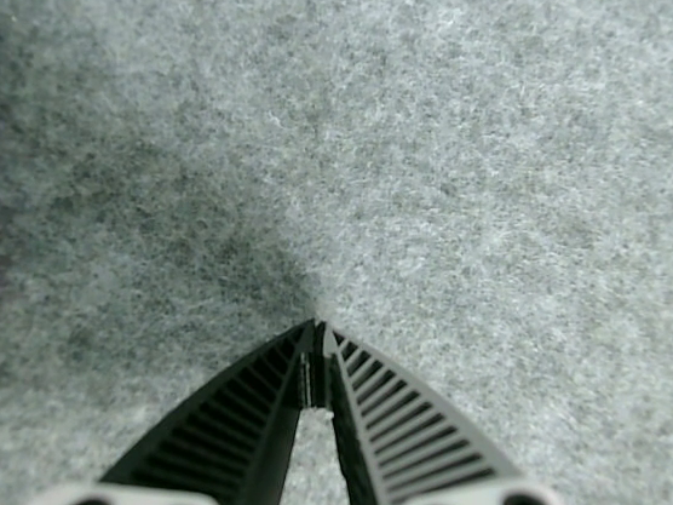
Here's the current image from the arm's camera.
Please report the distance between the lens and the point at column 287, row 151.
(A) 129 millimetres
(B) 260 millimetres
(A) 129 millimetres
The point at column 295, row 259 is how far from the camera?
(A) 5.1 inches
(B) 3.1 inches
(A) 5.1 inches
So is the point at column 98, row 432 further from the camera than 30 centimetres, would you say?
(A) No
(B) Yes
(A) No
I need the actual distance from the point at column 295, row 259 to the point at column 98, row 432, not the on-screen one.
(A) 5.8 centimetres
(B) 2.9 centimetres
(A) 5.8 centimetres
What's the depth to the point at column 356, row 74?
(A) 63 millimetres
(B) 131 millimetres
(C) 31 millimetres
(B) 131 millimetres
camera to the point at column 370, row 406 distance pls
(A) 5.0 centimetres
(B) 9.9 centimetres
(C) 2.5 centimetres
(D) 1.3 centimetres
(B) 9.9 centimetres
